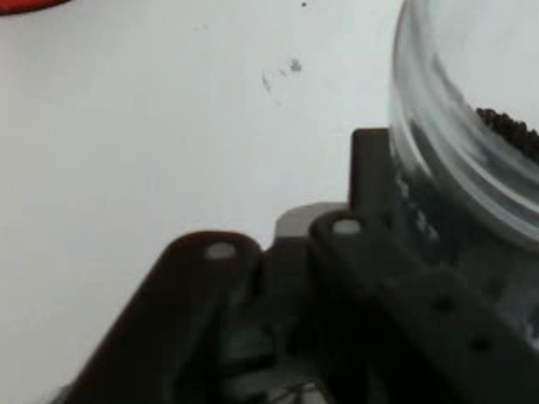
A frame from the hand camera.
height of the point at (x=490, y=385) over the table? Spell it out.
twenty-six centimetres
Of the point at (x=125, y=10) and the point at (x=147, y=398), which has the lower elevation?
the point at (x=125, y=10)
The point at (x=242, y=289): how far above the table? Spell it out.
twenty-two centimetres
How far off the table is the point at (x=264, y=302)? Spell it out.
twenty-two centimetres
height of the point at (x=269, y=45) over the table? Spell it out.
zero centimetres
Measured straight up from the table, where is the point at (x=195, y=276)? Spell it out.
twenty-two centimetres
